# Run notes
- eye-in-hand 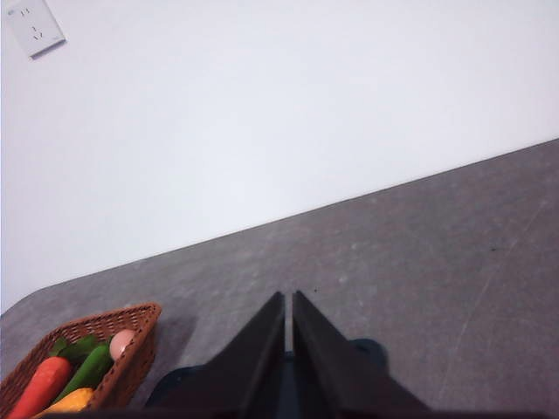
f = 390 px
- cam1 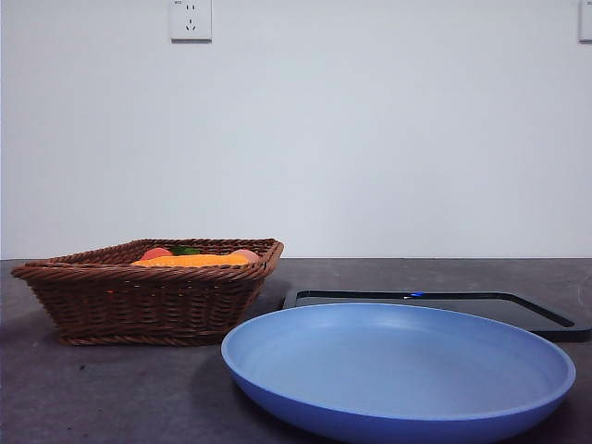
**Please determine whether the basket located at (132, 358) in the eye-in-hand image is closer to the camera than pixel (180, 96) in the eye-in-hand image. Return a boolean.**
true

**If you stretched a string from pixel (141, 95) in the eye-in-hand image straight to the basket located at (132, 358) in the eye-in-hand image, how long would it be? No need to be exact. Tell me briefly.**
It's about 51 cm.

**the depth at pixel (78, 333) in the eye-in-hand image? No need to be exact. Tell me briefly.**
About 58 cm from the camera.

